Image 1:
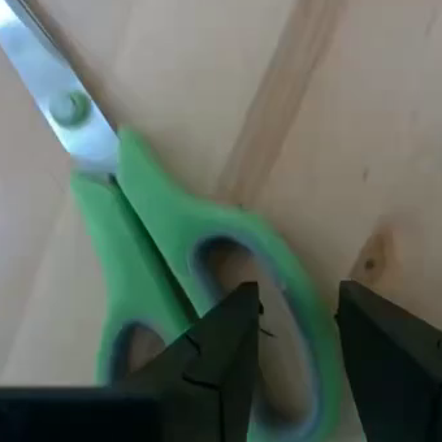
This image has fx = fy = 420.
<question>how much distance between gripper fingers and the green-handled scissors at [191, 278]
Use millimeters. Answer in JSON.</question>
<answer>{"estimate_mm": 30}</answer>
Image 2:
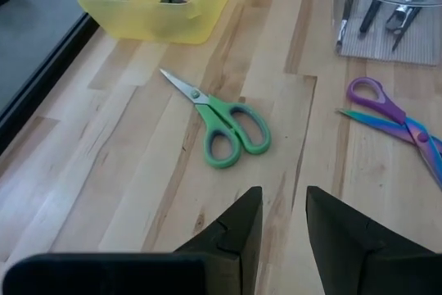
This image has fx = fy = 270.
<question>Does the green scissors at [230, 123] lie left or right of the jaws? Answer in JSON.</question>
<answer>{"estimate": "left"}</answer>
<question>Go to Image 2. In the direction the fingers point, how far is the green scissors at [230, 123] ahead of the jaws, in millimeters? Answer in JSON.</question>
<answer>{"estimate_mm": 188}</answer>
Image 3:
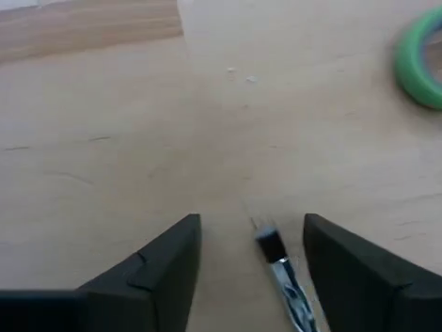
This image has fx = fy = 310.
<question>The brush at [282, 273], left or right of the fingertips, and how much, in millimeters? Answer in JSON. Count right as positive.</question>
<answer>{"right_mm": 10}</answer>
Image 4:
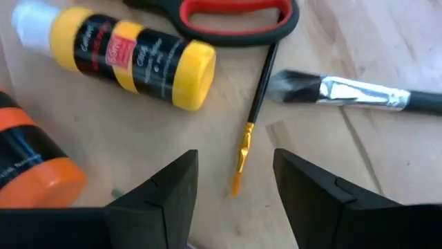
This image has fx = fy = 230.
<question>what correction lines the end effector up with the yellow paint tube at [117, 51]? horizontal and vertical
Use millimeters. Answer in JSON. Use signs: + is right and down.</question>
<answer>{"right_mm": -57, "down_mm": -50}</answer>
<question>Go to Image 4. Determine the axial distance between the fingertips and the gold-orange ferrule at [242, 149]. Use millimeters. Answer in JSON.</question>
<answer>{"estimate_mm": 15}</answer>
